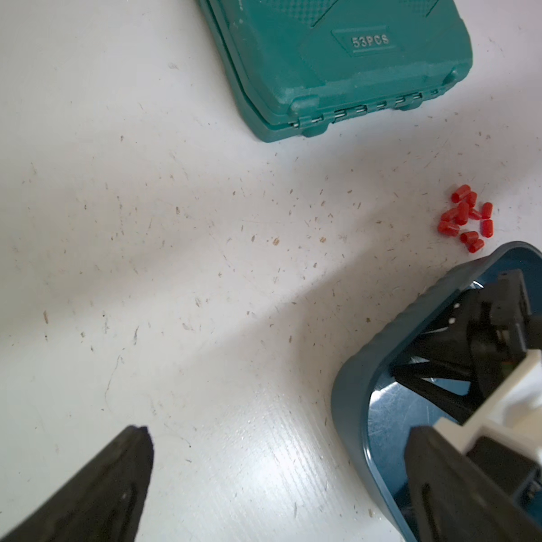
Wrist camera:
Query: Should the hand be moved left or right to match up with the green EXPLOIT case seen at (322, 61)?
Result: Right
Query: What distance along the pointing axis separates the jaws from the green EXPLOIT case? I need it in centimetres. Write numbers in words.
Result: Twenty-one centimetres
